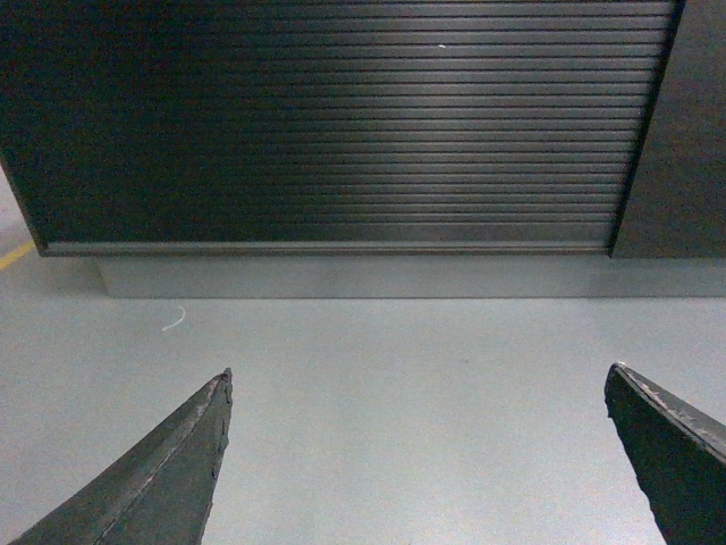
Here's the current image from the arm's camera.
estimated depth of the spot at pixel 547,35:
84.7 cm.
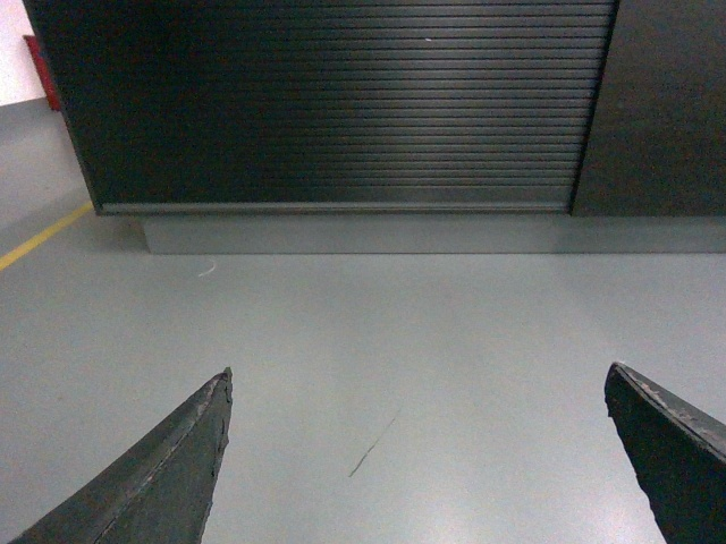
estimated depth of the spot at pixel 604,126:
113.5 cm.
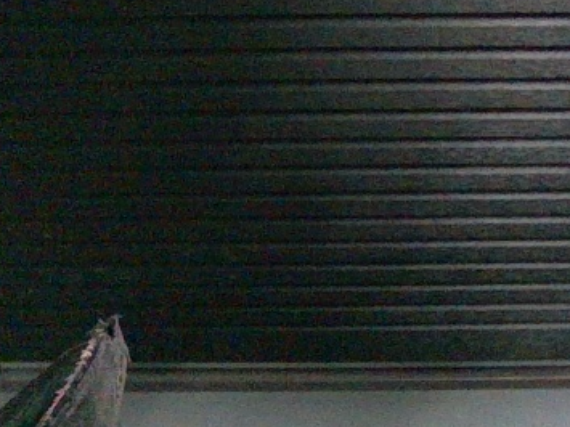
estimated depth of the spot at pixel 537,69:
42.4 cm.
